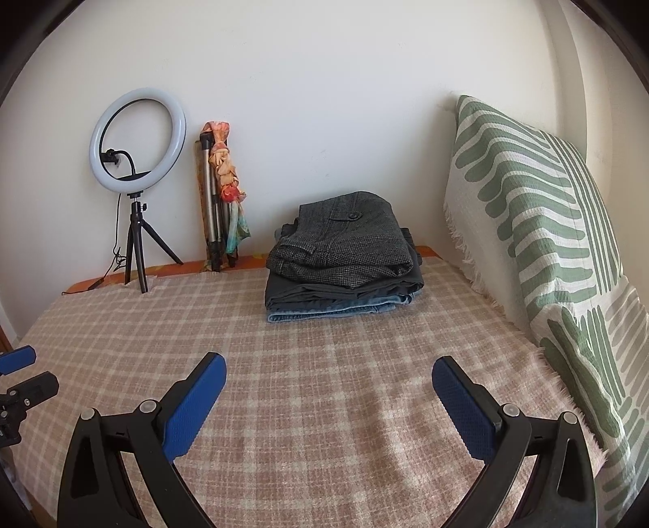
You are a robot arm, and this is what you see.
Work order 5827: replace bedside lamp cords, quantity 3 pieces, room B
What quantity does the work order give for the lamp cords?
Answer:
3 pieces
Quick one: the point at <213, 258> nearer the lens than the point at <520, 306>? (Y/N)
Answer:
N.
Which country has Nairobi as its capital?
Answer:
Kenya
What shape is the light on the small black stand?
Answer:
It is shaped like a ring.
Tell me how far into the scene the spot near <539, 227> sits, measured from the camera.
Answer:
Roughly 315 mm.
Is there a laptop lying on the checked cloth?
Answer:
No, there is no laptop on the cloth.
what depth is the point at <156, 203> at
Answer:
Roughly 481 mm.
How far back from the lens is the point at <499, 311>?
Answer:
Roughly 377 mm.
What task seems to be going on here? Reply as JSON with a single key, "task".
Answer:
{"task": "handling or stacking folded clothes"}
